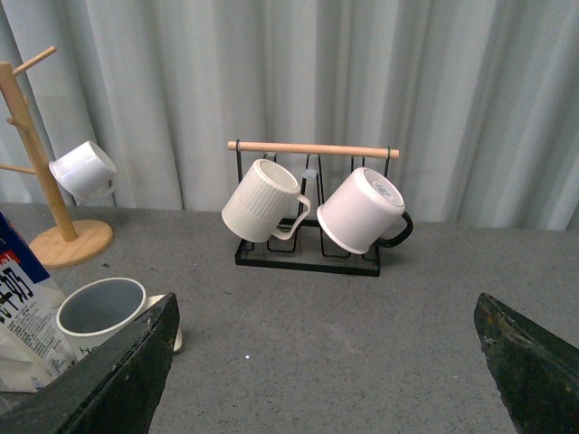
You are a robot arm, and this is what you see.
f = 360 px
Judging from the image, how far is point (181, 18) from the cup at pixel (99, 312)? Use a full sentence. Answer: The vector from point (181, 18) to the cup at pixel (99, 312) has a length of 43.9 centimeters.
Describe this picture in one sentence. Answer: Several pale mugs sit on a grey speckled surface, some on a dark rack and some at the left near a wooden stand and a carton, with a grey curtain behind.
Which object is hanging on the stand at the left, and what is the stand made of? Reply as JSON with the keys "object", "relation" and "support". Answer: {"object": "white mug", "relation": "on", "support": "wooden stand"}
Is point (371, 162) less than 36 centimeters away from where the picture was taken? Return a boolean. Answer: False
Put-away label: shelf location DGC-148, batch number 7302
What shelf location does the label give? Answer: The shelf location is DGC-148.
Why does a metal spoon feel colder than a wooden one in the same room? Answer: Metal conducts heat away from your hand faster than wood does, so it feels colder even at the same temperature.
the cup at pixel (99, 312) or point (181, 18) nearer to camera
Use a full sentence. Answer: When the cup at pixel (99, 312) and point (181, 18) are compared by distance to the camera, the closer is the cup at pixel (99, 312).
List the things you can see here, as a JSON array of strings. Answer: ["mugs", "dark rack with a wooden bar", "wooden mug stand", "blue and white carton", "grey curtain", "grey speckled surface", "dark gripper fingers"]
